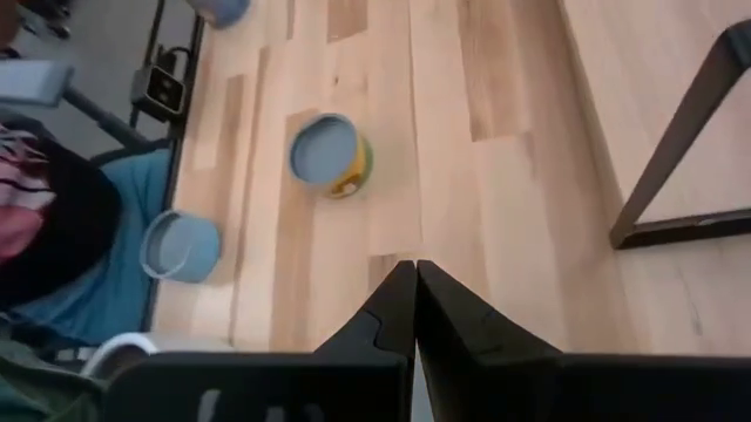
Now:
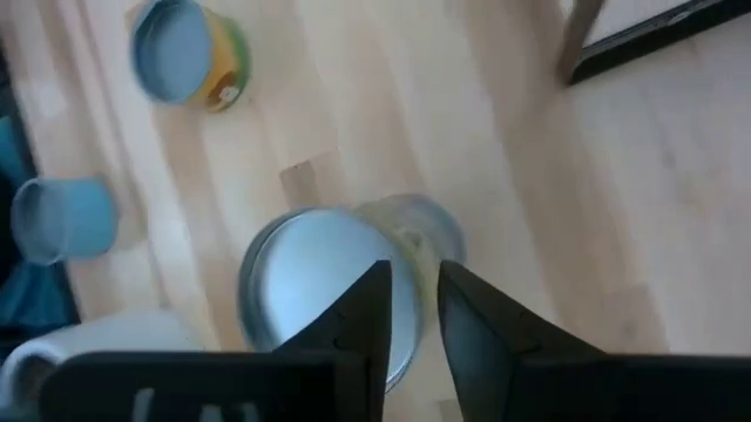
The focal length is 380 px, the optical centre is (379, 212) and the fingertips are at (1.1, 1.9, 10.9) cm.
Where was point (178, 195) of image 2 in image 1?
[277, 253]
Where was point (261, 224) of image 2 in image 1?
[340, 295]
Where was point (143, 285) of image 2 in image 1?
[218, 319]
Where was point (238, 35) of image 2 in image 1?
[369, 151]
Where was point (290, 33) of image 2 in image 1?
[408, 159]
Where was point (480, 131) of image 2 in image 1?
[542, 265]
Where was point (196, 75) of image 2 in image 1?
[332, 171]
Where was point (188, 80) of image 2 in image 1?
[324, 172]
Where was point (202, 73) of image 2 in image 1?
[338, 171]
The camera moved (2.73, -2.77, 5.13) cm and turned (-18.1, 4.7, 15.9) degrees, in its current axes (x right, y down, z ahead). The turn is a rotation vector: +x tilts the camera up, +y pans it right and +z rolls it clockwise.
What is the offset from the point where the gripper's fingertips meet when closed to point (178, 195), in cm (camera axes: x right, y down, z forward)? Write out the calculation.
In image 1: (277, 253)
Lens distortion: small
Corrected for the turn = (277, 253) rotated by (18.1, -4.7, -15.9) degrees = (241, 165)
Shift in x = 241 - 178 = 63 px
Pixels from centre = 241 - 379 = -138 px
Depth = (focal length · move right - pixels from centre · move ahead) / shift = (380 · 2.73 - (-138) · 5.13) / 63 = (1037.4 - (-707.94)) / 63 = 1745.34 / 63 = 27.7 cm
Right of the camera = (x - centre x) · depth / focal length = (178 - 379) · 27.7 / 380 = -14.7 cm
Down from the camera = (y - centre y) · depth / focal length = (195 - 212) · 27.7 / 380 = -1.2 cm
From the fingertips = (right, down, depth) - fingertips = (-14.7, -1.2, 27.7) - (1.1, 1.9, 10.9) = (-15.8, -3.1, 16.8) cm
Between the fingers? no
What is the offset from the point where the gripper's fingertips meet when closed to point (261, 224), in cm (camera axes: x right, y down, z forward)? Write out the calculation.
In image 1: (340, 295)
Lens distortion: small
Corrected for the turn = (340, 295) rotated by (18.1, -4.7, -15.9) degrees = (317, 187)
Shift in x = 317 - 261 = 56 px
Pixels from centre = 317 - 379 = -62 px
Depth = (focal length · move right - pixels from centre · move ahead) / shift = (380 · 2.73 - (-62) · 5.13) / 56 = (1037.4 - (-318.06)) / 56 = 1355.46 / 56 = 24.2 cm
Right of the camera = (x - centre x) · depth / focal length = (261 - 379) · 24.2 / 380 = -7.5 cm
Down from the camera = (y - centre y) · depth / focal length = (224 - 212) · 24.2 / 380 = 0.8 cm
From the fingertips = (right, down, depth) - fingertips = (-7.5, 0.8, 24.2) - (1.1, 1.9, 10.9) = (-8.6, -1.1, 13.3) cm
Between the fingers? no
